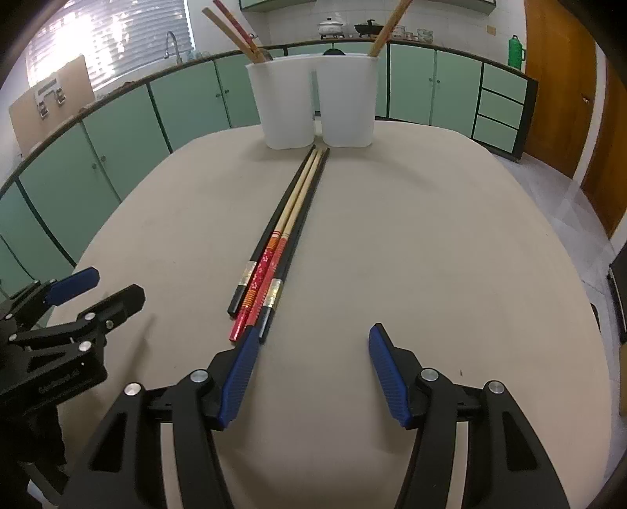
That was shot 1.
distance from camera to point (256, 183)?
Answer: Roughly 233 millimeters
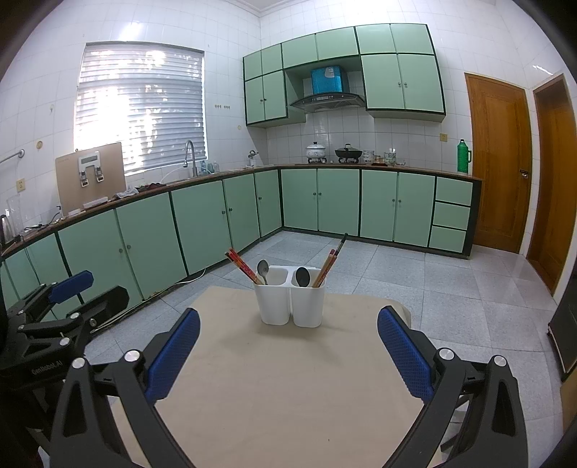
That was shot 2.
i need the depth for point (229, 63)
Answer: Roughly 2020 millimeters
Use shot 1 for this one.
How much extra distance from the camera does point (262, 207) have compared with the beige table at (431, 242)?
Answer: Roughly 42 millimeters
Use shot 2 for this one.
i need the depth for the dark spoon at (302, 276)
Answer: Roughly 471 millimeters
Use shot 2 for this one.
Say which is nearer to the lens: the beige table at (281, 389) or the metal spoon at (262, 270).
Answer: The beige table
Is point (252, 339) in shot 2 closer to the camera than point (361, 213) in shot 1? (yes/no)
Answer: No
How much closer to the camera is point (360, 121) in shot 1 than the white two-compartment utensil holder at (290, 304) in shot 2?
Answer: 232 millimeters
